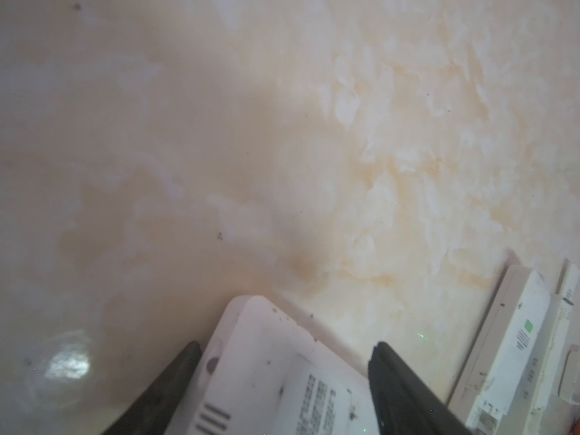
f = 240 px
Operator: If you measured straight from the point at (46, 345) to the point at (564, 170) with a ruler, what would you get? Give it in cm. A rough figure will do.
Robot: 40
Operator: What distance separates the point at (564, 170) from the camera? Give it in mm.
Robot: 244
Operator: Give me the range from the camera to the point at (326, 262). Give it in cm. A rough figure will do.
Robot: 12
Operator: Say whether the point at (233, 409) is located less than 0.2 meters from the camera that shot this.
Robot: Yes
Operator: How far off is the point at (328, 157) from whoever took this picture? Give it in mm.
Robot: 118
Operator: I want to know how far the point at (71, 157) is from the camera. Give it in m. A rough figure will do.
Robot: 0.08
